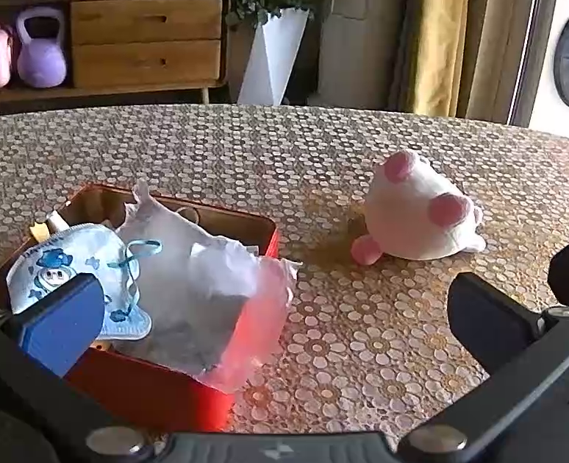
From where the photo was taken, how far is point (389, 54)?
1.844 meters

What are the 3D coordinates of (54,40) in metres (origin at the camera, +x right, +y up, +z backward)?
(-0.749, 0.597, -1.588)

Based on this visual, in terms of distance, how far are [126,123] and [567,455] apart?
29.31 inches

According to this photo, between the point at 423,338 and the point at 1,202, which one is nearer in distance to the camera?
the point at 423,338

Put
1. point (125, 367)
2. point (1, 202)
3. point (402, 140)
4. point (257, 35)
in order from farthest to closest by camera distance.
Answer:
point (257, 35) > point (402, 140) > point (1, 202) > point (125, 367)

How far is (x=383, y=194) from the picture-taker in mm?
495

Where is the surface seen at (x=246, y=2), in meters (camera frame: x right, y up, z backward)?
(-0.122, 0.731, -1.659)

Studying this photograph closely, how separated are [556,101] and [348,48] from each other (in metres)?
0.846

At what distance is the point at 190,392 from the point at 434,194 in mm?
276

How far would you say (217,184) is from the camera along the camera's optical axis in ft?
2.009

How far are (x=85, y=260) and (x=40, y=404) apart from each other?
30.9 centimetres

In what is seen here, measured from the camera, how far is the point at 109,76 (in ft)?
5.492

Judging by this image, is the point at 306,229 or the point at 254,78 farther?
the point at 254,78

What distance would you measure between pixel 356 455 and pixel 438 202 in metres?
0.426

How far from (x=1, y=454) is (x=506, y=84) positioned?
1.933 meters

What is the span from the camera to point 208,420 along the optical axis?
0.326 metres

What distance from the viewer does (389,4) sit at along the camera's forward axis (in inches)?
68.62

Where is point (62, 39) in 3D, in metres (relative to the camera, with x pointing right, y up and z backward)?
(-0.717, 0.598, -1.588)

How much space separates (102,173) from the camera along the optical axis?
61.2cm

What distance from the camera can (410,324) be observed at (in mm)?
445

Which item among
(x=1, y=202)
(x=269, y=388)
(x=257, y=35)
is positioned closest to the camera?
(x=269, y=388)

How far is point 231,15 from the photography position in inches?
65.67

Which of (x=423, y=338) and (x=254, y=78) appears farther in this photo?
(x=254, y=78)
